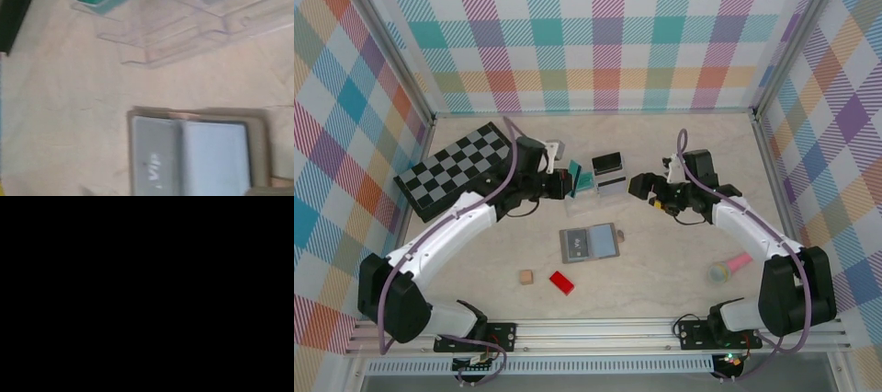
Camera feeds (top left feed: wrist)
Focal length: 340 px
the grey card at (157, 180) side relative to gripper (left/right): left
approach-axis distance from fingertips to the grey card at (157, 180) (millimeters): 158
